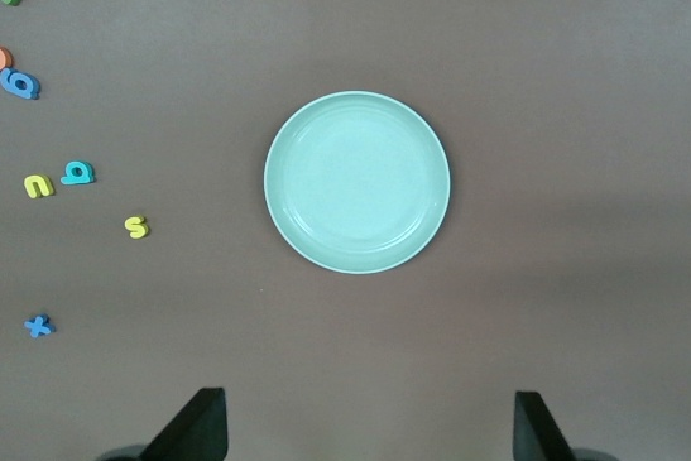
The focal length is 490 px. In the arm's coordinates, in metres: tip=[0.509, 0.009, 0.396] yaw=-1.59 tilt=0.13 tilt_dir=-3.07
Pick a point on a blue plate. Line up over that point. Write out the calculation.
Blue plate: pixel (358, 168)
Where the gripper would land: (389, 192)
Gap right in the image: about -0.034 m
Gap up in the image: about 0.028 m
Image right, in the arm's axes = (cos(yaw), sin(yaw)) = (cos(-1.59), sin(-1.59)) = (-0.019, -1.000)
Image up, in the arm's axes = (-sin(yaw), cos(yaw)) = (1.000, -0.019)
Move = gap right * image right + gap up * image up = -0.034 * (-0.019, -1.000) + 0.028 * (1.000, -0.019) = (0.029, 0.033) m
Target = tip + move = (0.509, 0.009) + (0.029, 0.033) = (0.538, 0.042) m
Length of the move = sqrt(0.029^2 + 0.033^2) = 0.044 m
Lined up before the move (within 0.02 m)? 0.044 >= 0.02, so no
